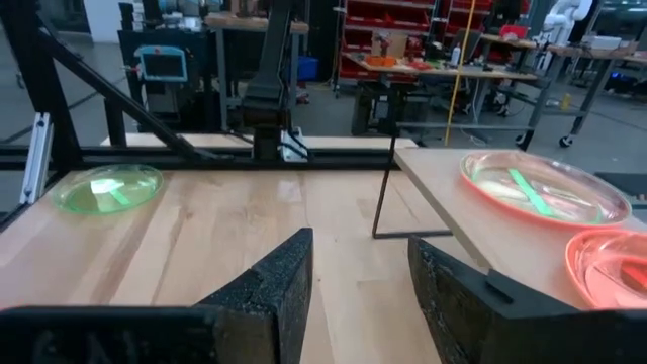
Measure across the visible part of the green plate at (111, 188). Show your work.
Physical size ≈ 15.9 cm
Edge pixels: (56, 189), (159, 189)
Apparent size = 159 - 56 = 103 px
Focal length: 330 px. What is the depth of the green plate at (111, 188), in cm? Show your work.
Depth = focal length · physical size / apparent size = 330 · 15.9 / 103 = 50.9 cm
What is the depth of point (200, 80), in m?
2.633
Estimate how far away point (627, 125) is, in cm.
416.1
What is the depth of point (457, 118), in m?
3.464
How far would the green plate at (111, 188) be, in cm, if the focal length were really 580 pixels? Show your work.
Depth = focal length · physical size / apparent size = 580 · 15.9 / 103 = 89.5 cm
